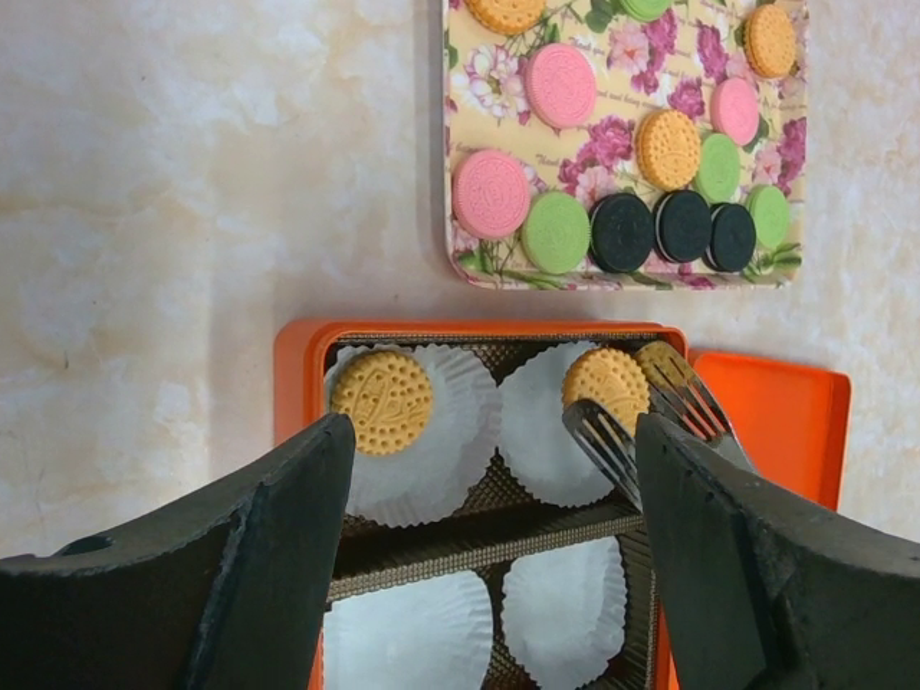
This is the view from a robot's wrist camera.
### Which word, right or left, makes 'the orange cookie at pixel (670, 143) is not to the ___ of the gripper' true from the camera's view?
Left.

### Would swinging the camera left bring the floral tray at pixel (661, 61) closer to the middle of the image?
No.

### If the wrist camera were remounted upside down, on which side of the black cookie at pixel (623, 223) would the gripper show up in its photos, left or right?
Right.

### The orange cookie at pixel (670, 143) should sit in the middle of the final image. Trimming is not allowed, only adding canvas: which side, right or left?
Right.

### Which side of the image has the floral tray at pixel (661, 61) in it, right or left?
Right.

